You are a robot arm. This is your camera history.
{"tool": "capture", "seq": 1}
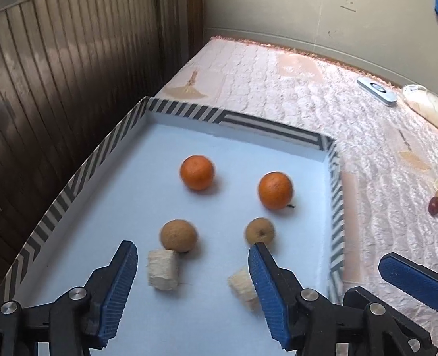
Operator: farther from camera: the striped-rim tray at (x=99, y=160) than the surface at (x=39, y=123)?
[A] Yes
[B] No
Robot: [B]
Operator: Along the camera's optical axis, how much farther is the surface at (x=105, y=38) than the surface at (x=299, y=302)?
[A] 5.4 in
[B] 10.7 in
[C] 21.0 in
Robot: [B]
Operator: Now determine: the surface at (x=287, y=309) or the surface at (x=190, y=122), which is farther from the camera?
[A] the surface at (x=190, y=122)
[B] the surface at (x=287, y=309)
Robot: [A]
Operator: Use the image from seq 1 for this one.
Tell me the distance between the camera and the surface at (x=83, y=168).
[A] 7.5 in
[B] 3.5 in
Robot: [A]
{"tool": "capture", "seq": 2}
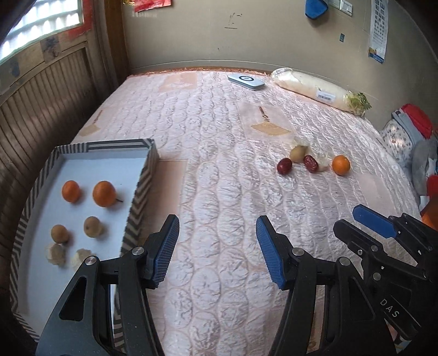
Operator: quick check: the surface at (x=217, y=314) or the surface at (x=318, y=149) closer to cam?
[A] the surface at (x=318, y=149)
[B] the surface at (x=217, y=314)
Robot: [B]
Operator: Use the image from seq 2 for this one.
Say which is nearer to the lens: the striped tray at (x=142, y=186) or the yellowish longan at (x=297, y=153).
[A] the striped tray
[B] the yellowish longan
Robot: [A]
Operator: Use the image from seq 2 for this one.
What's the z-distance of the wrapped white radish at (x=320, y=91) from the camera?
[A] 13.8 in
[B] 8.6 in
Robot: [A]
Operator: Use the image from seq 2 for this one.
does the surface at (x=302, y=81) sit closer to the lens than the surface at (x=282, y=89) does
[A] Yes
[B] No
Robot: [A]
